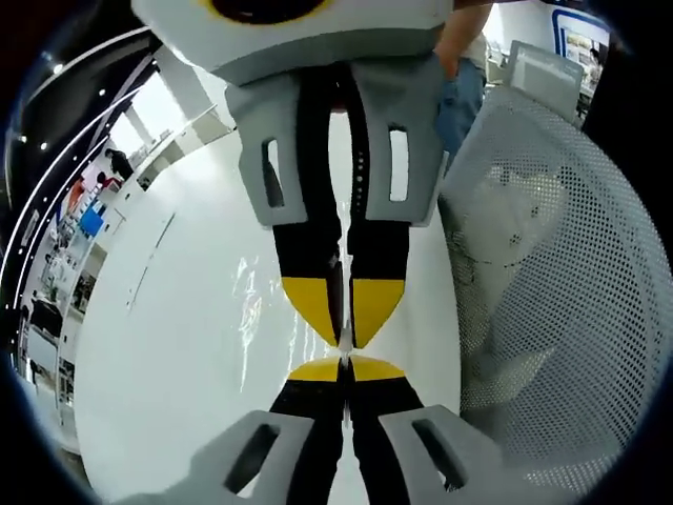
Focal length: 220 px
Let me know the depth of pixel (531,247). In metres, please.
0.130 metres

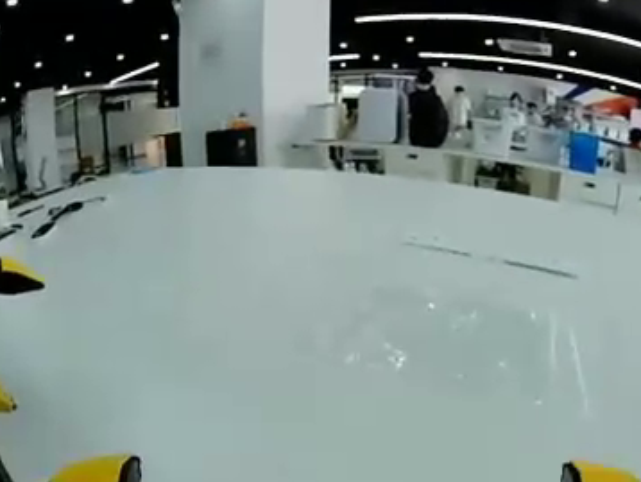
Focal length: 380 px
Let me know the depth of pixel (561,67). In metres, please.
5.099 metres

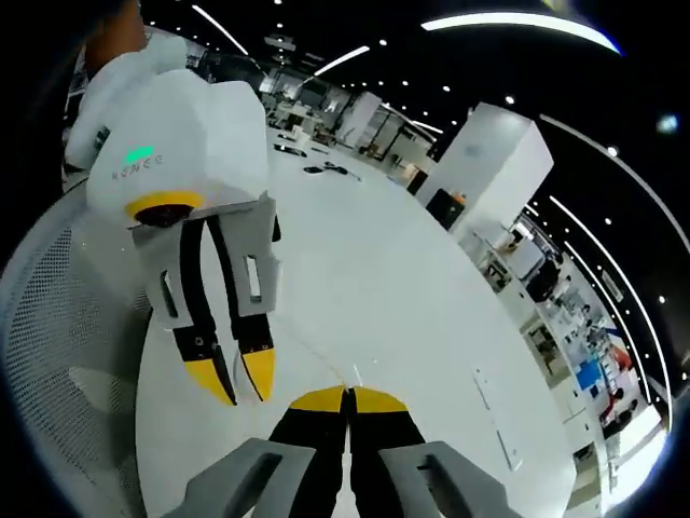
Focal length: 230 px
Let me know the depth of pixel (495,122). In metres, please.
1.893 metres

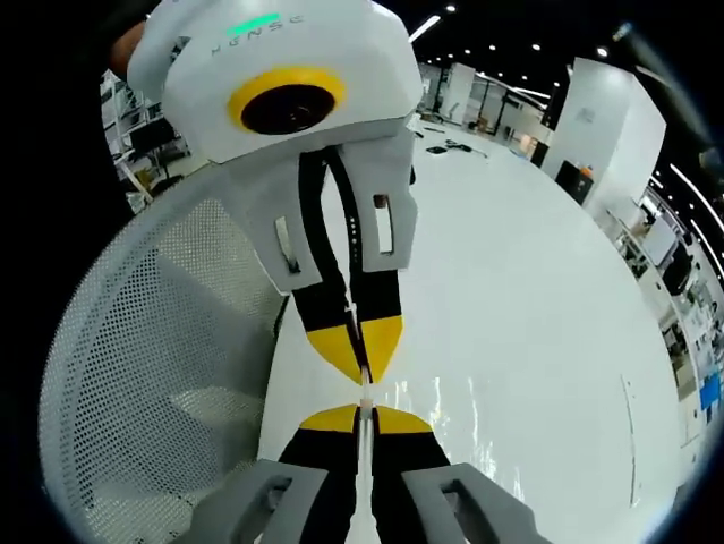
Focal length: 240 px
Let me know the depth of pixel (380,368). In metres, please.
0.122 metres

